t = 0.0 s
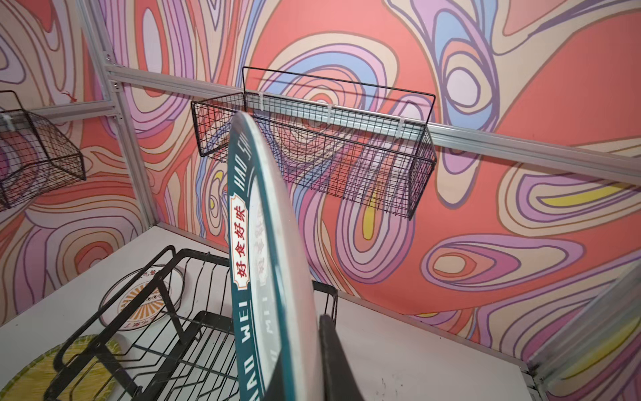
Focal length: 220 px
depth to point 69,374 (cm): 23.0
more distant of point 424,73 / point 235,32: point 235,32
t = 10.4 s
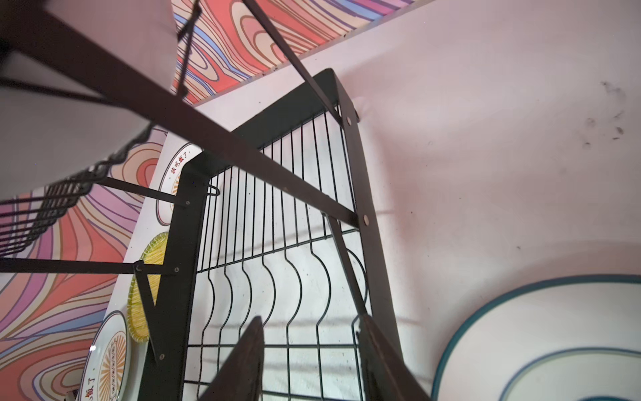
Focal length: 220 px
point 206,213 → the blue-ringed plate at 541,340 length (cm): 43.6
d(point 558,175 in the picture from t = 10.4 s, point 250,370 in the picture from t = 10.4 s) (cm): 22.9
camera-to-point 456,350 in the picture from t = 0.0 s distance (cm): 53.6
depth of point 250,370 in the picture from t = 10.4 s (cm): 6.9
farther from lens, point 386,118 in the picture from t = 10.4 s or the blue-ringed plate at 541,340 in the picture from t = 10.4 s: point 386,118 in the picture from t = 10.4 s
